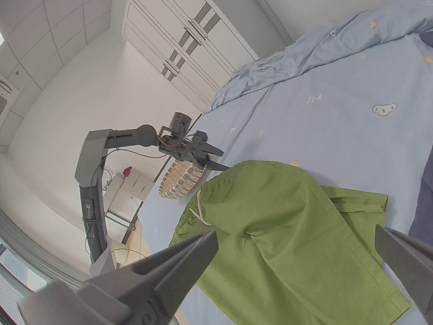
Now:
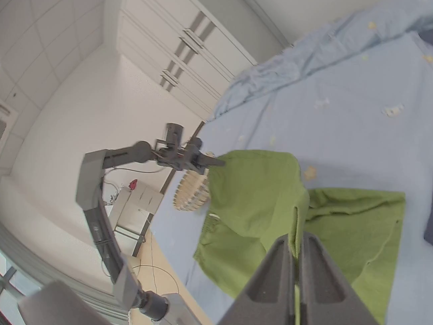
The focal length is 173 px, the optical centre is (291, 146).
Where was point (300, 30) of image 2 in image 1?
[305, 30]
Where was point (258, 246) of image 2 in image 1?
[231, 241]
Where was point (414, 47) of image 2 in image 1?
[414, 49]
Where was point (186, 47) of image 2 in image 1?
[190, 38]
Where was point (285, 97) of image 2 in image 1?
[279, 92]
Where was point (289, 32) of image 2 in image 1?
[294, 30]
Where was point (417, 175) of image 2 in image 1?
[404, 178]
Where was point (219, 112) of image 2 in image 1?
[216, 104]
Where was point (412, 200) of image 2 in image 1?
[395, 204]
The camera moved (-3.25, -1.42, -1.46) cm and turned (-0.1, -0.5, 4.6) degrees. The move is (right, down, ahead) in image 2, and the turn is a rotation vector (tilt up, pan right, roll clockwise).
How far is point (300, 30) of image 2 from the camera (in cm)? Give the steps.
In image 1: (305, 30)
Lens distortion: too large to triangulate
Depth ≈ 150.4 cm
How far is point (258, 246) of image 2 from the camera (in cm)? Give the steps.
In image 1: (231, 241)
Lens distortion: too large to triangulate
Depth ≈ 33.8 cm
